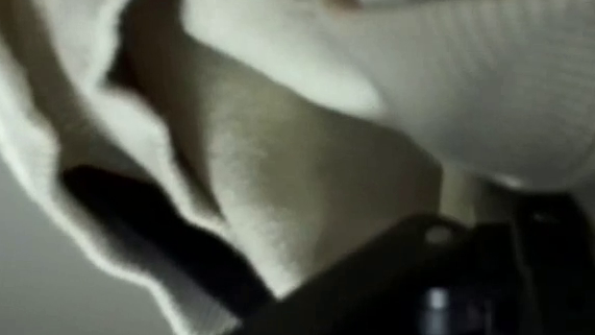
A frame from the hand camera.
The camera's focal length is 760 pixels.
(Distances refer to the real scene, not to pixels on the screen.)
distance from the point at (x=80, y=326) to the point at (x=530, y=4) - 92.2 cm
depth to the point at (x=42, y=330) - 99.1 cm
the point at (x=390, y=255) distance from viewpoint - 11.6 cm
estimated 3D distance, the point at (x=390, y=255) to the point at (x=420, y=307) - 0.9 cm
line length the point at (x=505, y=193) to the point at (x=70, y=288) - 87.5 cm
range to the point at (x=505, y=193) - 13.5 cm
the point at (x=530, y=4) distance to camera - 10.3 cm
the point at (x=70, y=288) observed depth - 95.0 cm
